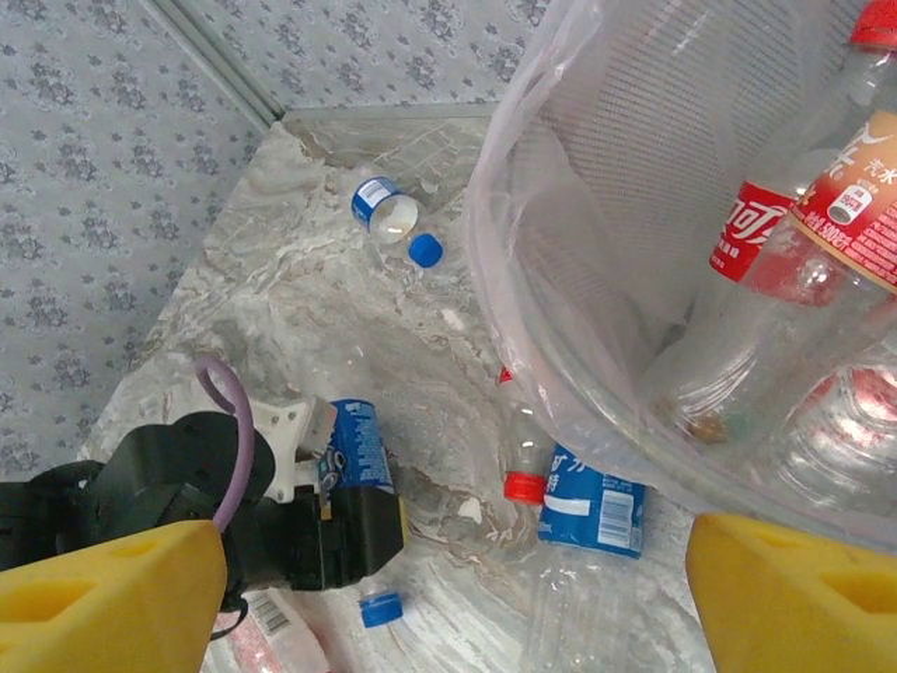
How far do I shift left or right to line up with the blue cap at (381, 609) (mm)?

left: 51 mm

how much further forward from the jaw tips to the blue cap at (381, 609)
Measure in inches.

8.4 in

